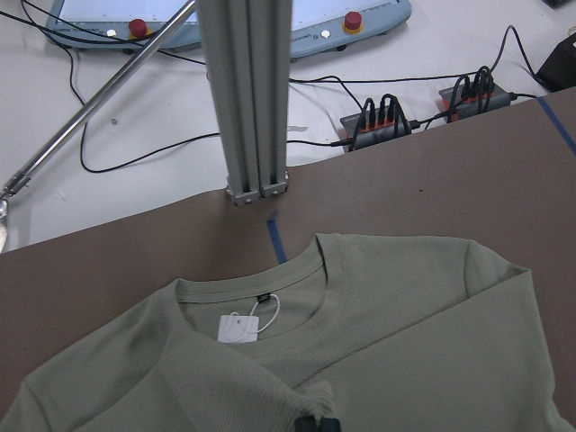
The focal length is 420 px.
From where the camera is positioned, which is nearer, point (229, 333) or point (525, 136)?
point (229, 333)

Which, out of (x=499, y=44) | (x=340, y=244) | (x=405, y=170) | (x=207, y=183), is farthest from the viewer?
(x=499, y=44)

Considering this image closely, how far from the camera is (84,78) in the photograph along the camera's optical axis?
0.717m

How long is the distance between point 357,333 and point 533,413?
0.181m

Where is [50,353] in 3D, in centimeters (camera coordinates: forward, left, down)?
(42.5, 24.2, 13.7)

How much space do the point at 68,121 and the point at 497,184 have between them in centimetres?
60.2

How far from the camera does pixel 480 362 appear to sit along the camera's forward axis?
16.59 inches

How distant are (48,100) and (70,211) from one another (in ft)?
0.733

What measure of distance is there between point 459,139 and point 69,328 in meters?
0.507

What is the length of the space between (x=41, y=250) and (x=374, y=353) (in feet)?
1.252

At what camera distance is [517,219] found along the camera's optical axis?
49.1 cm

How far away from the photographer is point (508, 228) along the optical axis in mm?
486

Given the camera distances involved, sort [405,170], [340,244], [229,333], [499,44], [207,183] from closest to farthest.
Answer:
[229,333]
[340,244]
[405,170]
[207,183]
[499,44]

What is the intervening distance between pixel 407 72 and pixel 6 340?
68.6 cm

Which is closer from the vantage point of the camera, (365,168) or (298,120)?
(365,168)

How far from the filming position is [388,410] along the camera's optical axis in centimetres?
40.1

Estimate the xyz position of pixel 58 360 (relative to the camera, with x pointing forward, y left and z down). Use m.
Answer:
(0.419, 0.230, 0.143)

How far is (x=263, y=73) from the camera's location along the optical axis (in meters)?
0.324

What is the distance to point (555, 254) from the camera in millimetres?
473

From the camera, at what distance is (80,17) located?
0.743 metres

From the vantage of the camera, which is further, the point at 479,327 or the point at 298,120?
the point at 298,120

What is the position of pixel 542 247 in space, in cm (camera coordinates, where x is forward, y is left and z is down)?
(47.7, -29.0, 3.4)

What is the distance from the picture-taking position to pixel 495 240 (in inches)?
18.90
